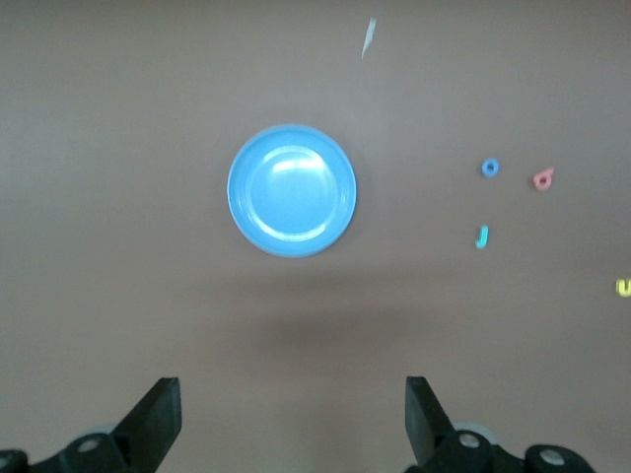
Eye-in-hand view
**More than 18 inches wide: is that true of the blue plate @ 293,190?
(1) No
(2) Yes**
(1)

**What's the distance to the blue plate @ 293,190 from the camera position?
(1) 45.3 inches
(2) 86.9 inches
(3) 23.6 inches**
(3)

